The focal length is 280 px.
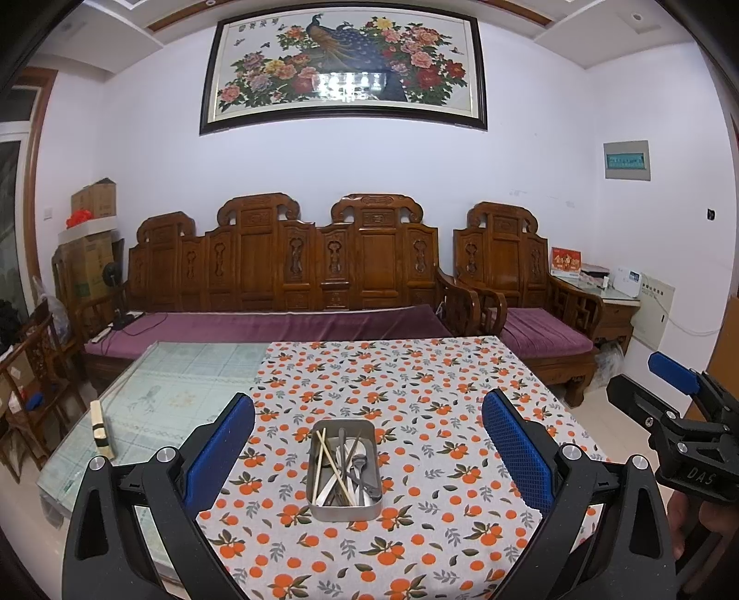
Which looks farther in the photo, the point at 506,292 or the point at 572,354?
the point at 506,292

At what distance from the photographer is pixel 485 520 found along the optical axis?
0.36 metres

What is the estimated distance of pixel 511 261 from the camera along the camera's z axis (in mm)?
1626

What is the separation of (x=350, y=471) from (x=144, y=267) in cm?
192.3

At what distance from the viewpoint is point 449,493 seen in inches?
16.69

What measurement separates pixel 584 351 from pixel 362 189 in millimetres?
1503

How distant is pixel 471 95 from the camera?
1.31 metres

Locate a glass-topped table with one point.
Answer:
(176, 383)

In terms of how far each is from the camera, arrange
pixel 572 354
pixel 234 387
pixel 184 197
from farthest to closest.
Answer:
pixel 184 197 → pixel 572 354 → pixel 234 387

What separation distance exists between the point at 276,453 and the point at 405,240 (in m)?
1.35

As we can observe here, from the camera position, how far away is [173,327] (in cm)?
130.6

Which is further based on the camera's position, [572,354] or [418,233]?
[418,233]

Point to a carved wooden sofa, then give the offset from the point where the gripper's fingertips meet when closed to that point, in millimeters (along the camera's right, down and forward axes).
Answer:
(287, 273), offset (-467, -269, 1435)

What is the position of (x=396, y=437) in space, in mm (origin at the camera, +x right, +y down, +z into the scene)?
(58, 265, 569)

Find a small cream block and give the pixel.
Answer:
(102, 427)

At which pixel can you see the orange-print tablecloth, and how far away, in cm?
(416, 393), 71.9 cm

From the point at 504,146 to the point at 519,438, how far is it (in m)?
1.95

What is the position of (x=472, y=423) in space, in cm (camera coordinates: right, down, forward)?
(24.3, 25.6, 60.1)

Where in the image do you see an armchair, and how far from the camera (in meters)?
(531, 296), 1.647 meters

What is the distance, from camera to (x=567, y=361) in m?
1.14

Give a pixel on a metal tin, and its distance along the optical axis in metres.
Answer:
(324, 512), 0.360 metres

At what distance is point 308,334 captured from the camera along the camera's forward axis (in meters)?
1.27

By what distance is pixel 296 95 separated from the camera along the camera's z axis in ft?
4.21
